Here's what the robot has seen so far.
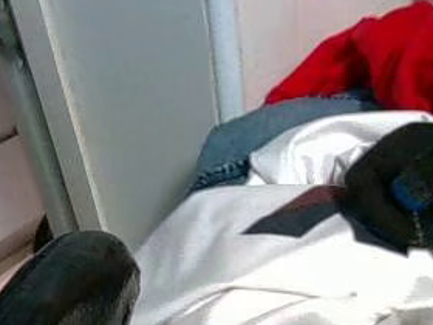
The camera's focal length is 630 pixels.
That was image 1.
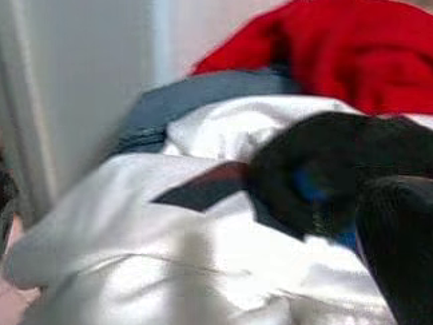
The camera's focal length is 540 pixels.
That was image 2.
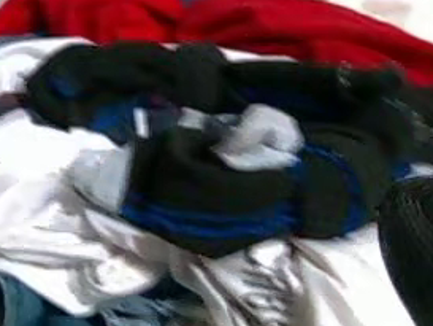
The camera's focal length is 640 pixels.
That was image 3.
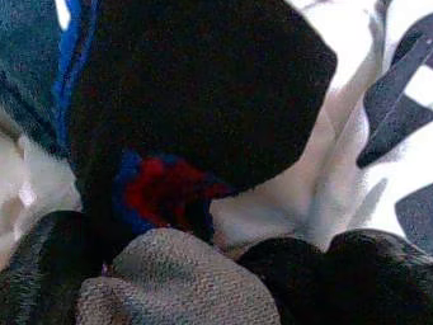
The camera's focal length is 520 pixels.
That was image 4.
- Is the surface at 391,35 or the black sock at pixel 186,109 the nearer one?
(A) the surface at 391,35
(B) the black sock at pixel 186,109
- B
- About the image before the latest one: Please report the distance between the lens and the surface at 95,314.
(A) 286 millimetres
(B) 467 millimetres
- A
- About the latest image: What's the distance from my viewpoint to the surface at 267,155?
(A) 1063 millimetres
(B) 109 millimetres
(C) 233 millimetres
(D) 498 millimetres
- B
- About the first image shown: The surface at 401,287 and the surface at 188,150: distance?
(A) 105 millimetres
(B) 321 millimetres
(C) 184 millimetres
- C
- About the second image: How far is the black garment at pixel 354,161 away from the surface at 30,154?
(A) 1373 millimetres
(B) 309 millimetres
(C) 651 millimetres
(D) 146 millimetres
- B
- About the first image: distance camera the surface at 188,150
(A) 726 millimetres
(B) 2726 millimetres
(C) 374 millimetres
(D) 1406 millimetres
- C
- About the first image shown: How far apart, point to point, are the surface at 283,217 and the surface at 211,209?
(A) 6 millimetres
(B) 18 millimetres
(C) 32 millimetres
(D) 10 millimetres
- C
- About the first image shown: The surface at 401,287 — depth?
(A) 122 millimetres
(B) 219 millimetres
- B
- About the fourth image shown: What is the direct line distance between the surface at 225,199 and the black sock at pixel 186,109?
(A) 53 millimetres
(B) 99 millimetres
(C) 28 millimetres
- C
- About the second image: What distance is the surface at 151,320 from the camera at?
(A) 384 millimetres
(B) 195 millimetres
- B
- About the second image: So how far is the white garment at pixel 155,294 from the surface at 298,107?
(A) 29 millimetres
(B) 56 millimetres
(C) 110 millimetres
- C
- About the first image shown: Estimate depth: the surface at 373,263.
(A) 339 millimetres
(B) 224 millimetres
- B
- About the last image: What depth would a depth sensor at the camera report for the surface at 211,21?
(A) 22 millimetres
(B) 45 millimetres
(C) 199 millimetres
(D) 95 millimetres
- D
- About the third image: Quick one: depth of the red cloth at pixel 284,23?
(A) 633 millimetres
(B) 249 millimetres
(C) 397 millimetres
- C
